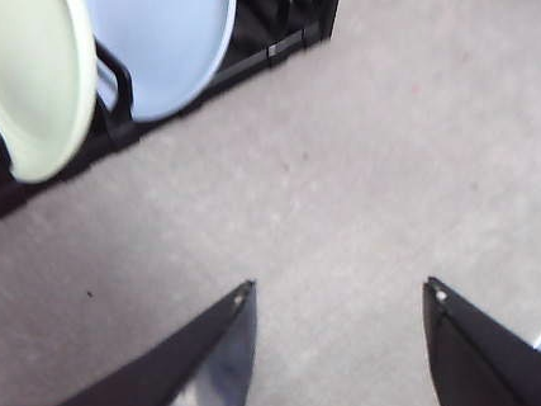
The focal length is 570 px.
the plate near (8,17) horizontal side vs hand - left
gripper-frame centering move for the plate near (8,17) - left 25 centimetres, then up 4 centimetres
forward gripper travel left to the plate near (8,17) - 34 centimetres
